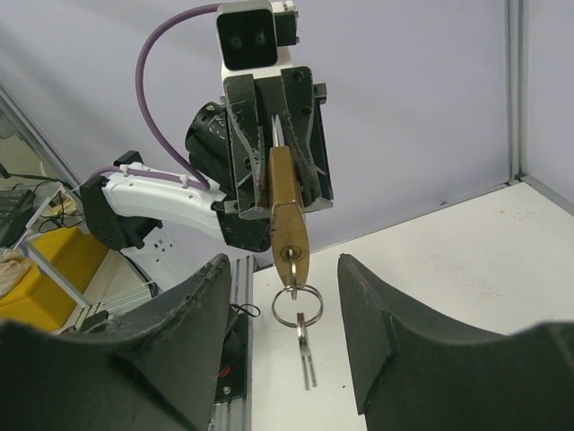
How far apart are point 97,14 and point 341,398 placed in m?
0.817

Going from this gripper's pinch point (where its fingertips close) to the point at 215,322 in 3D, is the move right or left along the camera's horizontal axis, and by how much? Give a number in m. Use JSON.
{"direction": "left", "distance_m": 0.021}

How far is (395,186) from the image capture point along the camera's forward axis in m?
0.895

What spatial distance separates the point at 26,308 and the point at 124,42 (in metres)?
2.294

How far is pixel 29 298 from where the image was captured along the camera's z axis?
2.208 metres

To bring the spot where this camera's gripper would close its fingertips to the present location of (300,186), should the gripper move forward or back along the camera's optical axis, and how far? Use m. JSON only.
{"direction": "forward", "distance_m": 0.021}

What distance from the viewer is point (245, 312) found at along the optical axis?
793mm

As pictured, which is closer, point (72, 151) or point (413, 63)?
point (413, 63)

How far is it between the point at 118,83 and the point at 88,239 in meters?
2.604

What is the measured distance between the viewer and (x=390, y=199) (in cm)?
91.6

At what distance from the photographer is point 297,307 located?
76.6 centimetres

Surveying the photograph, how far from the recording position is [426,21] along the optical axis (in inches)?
27.21

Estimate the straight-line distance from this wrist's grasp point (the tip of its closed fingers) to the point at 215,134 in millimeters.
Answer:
213

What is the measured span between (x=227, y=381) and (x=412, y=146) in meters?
0.661

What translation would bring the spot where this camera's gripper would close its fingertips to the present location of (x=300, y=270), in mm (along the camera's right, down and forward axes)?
(7, 6, 8)

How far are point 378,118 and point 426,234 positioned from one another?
0.289 meters

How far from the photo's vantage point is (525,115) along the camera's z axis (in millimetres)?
790

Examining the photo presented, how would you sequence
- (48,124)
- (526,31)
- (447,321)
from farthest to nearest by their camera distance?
(48,124) > (526,31) > (447,321)

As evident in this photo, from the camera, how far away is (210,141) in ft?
1.086

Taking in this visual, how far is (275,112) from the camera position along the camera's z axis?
23.9 cm

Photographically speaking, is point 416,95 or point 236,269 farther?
point 236,269

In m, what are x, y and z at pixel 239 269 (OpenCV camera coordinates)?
(-0.132, 0.140, 0.949)

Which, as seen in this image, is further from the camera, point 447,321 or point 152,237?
point 152,237

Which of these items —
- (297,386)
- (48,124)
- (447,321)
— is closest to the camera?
(447,321)

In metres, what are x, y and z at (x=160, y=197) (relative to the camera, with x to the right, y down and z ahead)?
(-0.154, -0.025, 0.421)

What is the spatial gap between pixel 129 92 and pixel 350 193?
0.557 metres

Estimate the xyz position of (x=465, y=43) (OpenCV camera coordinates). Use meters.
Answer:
(0.368, -0.363, 0.720)
